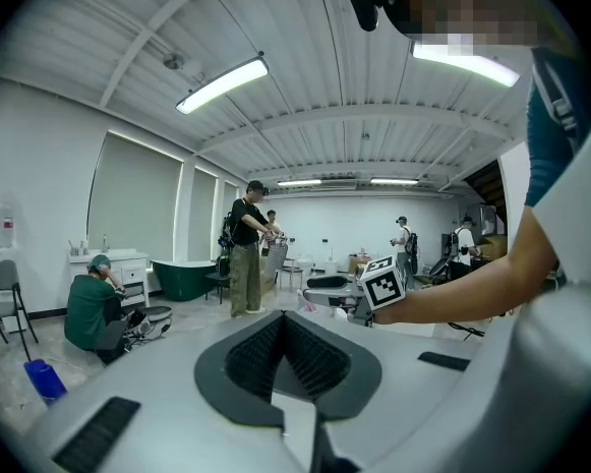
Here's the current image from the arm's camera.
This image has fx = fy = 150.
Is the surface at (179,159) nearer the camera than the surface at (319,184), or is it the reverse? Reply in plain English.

From the camera's viewpoint, the closer of the surface at (179,159) and the surface at (319,184) is the surface at (179,159).

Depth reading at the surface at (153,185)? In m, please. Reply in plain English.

The image puts the surface at (153,185) at a depth of 2.03 m.

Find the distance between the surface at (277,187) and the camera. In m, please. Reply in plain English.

By my estimate, the surface at (277,187) is 5.08 m from the camera.

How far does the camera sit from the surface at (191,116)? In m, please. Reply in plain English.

The surface at (191,116) lies at roughly 1.75 m from the camera.

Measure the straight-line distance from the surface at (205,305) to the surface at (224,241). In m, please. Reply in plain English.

The vector from the surface at (205,305) to the surface at (224,241) has a length of 1.35 m.

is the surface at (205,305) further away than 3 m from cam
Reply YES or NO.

NO.

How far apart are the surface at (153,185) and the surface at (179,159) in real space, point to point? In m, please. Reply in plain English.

A string stretched from the surface at (153,185) to the surface at (179,159) would measure 0.79 m.

